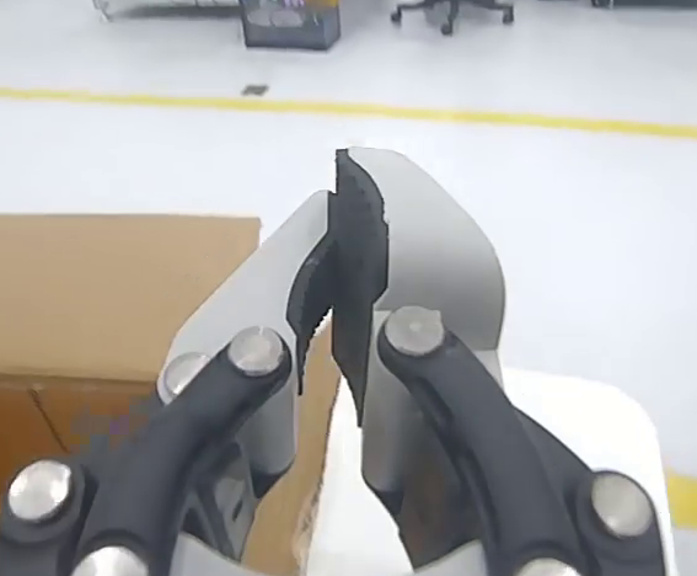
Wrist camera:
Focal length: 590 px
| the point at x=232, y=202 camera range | 1927 mm |
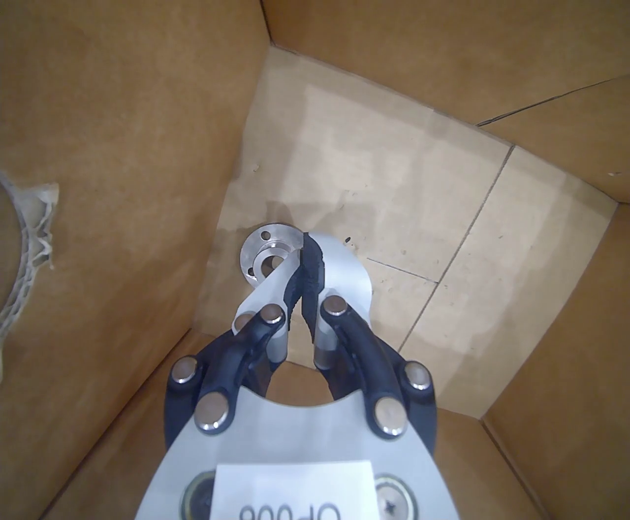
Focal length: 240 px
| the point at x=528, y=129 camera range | 126 mm |
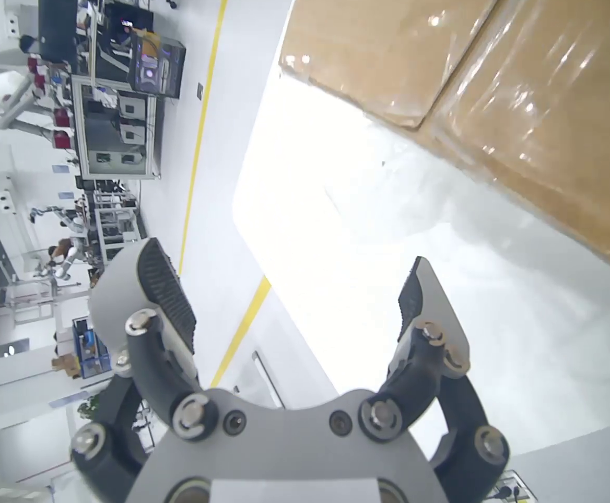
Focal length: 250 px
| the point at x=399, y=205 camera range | 288 mm |
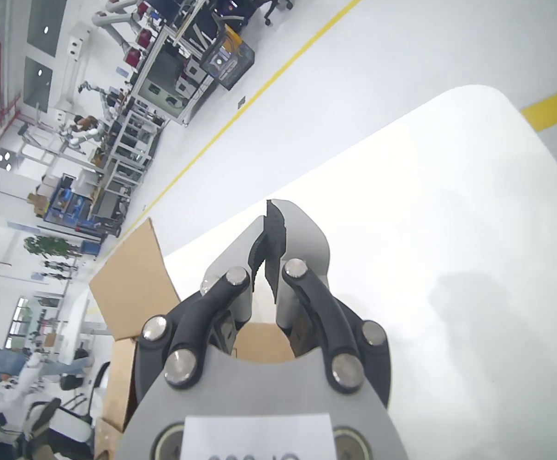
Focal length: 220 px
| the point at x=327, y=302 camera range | 76 mm |
